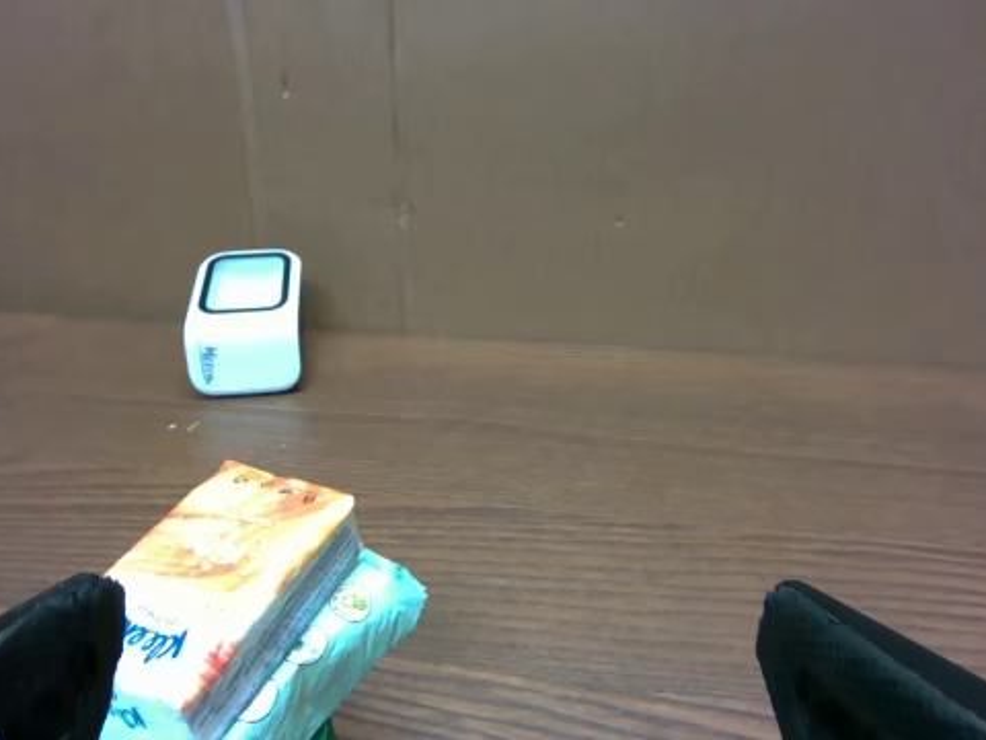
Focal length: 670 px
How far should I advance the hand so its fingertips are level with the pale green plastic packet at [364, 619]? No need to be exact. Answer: 8cm
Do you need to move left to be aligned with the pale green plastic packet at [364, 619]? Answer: yes
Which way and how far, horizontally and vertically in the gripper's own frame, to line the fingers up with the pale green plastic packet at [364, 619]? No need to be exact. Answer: left by 2cm; down by 8cm
